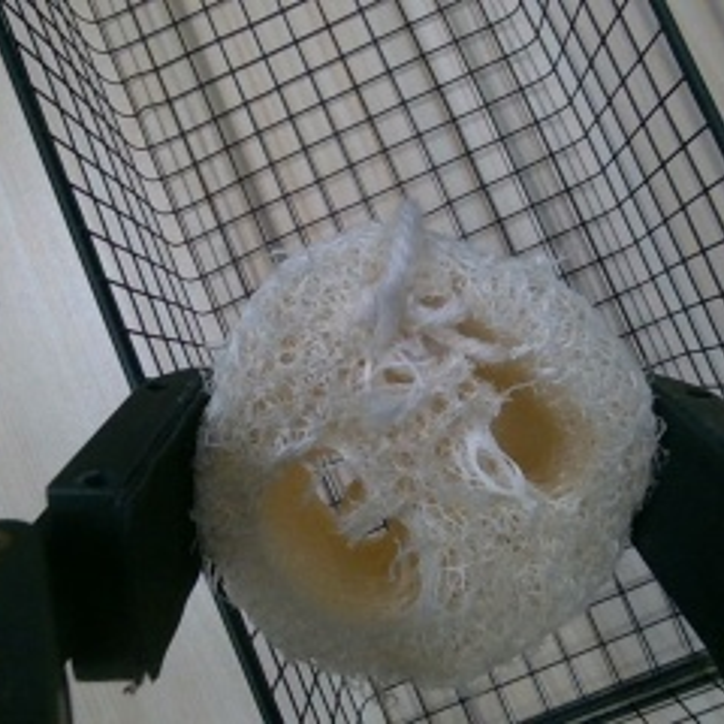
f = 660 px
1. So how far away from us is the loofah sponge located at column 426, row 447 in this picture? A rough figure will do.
The loofah sponge located at column 426, row 447 sits about 7 centimetres away.
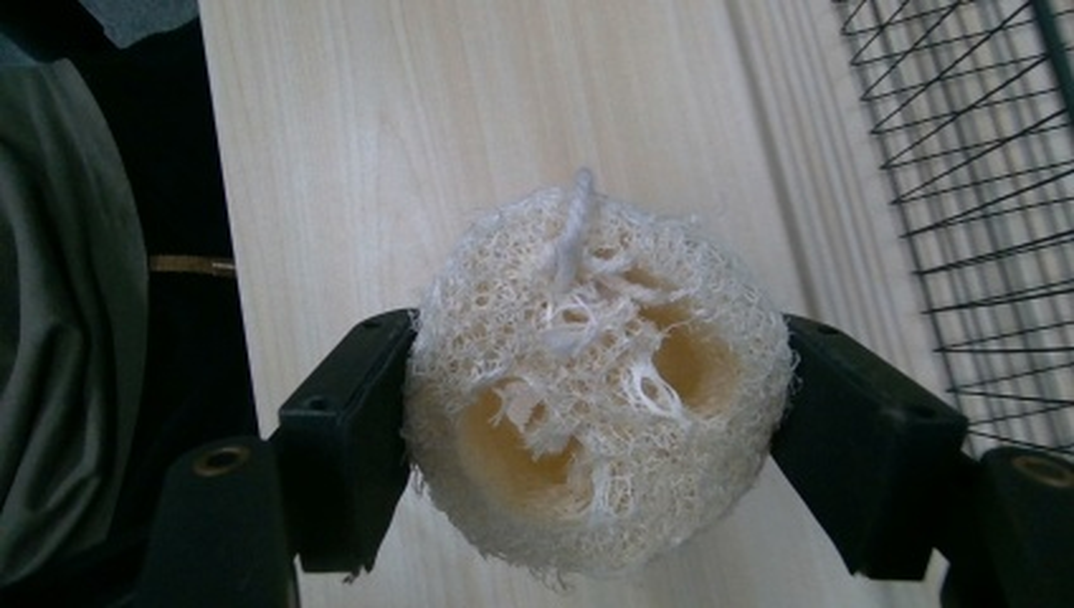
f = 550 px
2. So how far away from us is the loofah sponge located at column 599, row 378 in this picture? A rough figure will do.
The loofah sponge located at column 599, row 378 sits about 7 centimetres away.
